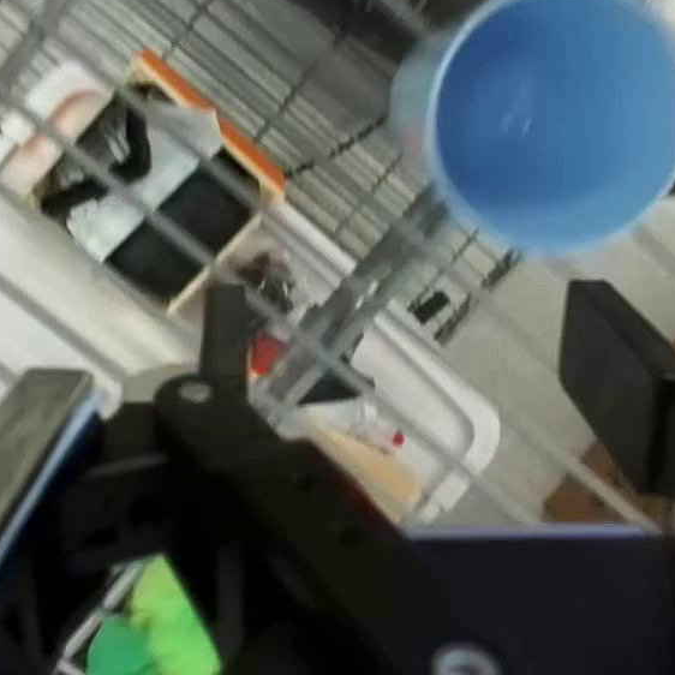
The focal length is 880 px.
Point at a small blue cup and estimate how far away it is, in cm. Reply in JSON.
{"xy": [563, 123], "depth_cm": 18.7}
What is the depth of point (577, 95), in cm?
18.1
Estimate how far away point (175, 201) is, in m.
0.590
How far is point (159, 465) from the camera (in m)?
0.116
